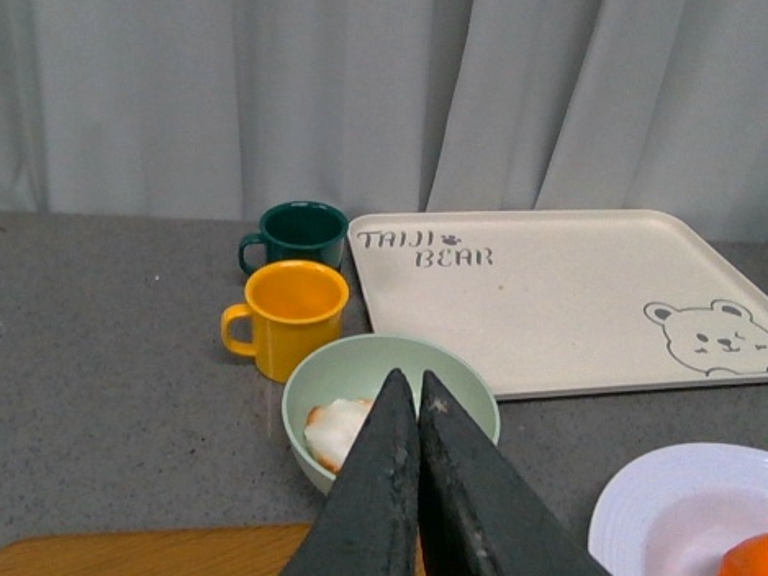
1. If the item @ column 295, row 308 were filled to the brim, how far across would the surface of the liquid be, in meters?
0.07 m
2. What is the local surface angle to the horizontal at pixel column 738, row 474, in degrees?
18°
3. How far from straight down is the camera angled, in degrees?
56°
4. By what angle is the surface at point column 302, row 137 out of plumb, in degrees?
2°
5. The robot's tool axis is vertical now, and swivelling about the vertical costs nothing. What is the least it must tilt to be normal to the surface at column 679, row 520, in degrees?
38°
